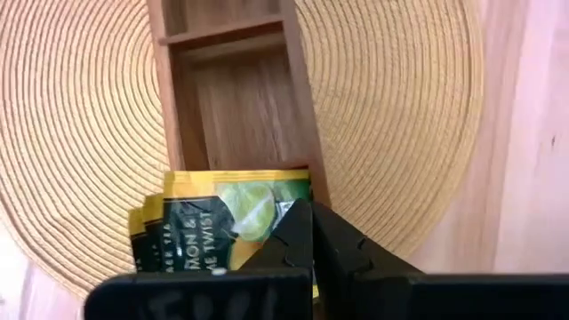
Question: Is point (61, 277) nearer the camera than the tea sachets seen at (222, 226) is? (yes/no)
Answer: No

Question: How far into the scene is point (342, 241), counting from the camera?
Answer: It's 7.3 cm away.

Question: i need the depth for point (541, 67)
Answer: Its depth is about 18.6 cm.

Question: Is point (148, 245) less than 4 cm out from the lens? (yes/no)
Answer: No

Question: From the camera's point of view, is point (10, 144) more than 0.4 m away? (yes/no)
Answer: No

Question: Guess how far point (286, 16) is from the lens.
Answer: Somewhere near 15.8 cm.

